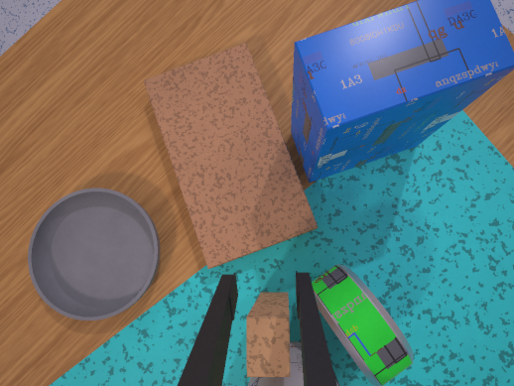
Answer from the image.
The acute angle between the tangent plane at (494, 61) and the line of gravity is 90 deg.
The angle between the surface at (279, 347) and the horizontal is 0 deg.
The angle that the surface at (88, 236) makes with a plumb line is 90 deg.
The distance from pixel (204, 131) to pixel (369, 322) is 201 millimeters.
